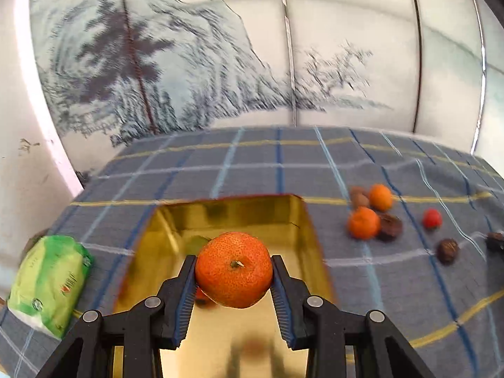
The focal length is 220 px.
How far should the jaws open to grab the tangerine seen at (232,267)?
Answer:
Looks like 3.7cm.
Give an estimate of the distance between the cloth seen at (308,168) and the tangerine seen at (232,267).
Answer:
About 33.1cm.
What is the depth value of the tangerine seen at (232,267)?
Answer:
The camera is 9.3cm from the tangerine seen at (232,267).
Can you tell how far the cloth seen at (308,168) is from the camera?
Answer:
That's 37.8cm.
